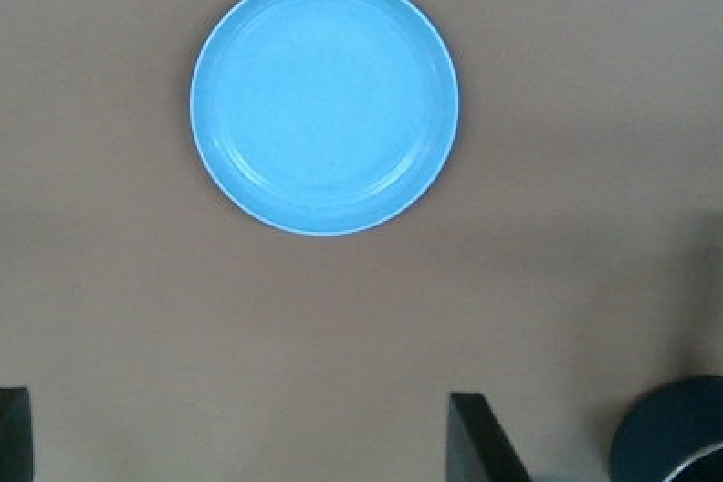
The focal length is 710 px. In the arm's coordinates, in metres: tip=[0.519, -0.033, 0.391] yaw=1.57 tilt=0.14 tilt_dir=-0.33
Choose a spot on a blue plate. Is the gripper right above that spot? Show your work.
Blue plate: at (322, 84)
Where the gripper would land: (296, 106)
Gap right in the image ≈ 0.019 m
Gap up in the image ≈ 0.016 m
Image right, in the arm's axes = (cos(yaw), sin(yaw)) = (cos(1.57), sin(1.57)) = (0.001, 1.000)
Image up, in the arm's axes = (-sin(yaw), cos(yaw)) = (-1.000, 0.001)
Move = gap right · image right + gap up · image up = 0.019 · (0.001, 1.000) + 0.016 · (-1.000, 0.001) = (-0.016, 0.019) m
New position = tip + move = (0.519, -0.033) + (-0.016, 0.019) = (0.503, -0.014) m
Length of the move = √((-0.016)² + 0.019²) = 0.025 m
Lined up (within 0.02 m)? 0.025 ≥ 0.02, so no
